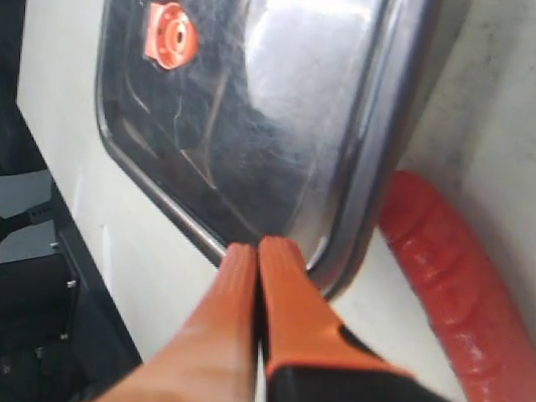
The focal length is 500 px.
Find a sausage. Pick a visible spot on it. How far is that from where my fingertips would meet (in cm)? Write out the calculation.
Where the fingertips would meet: at (263, 285), depth ~ 12.0 cm
Sausage: at (460, 288), depth ~ 16.5 cm
Ahead = object depth - fingertip depth = 16.5 - 12.0 = 4.5 cm
Right of the fingertips ~ 6.6 cm
Down from the fingertips ~ 1.3 cm
Total distance = sqrt(ahead**2 + right**2 + down**2) = sqrt(4.5**2 + 6.6**2 + 1.3**2) = 8.1 cm
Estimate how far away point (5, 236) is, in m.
1.56
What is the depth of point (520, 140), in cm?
17.3
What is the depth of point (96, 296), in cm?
50.8
